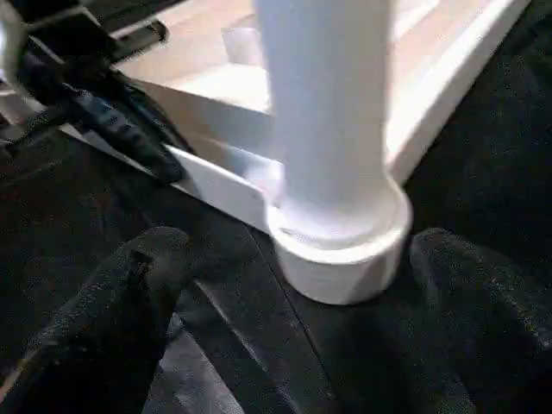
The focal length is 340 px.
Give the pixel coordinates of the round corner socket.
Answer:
(343, 253)

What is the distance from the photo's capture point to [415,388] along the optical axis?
0.462ft

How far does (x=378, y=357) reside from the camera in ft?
0.498

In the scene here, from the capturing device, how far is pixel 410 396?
139mm
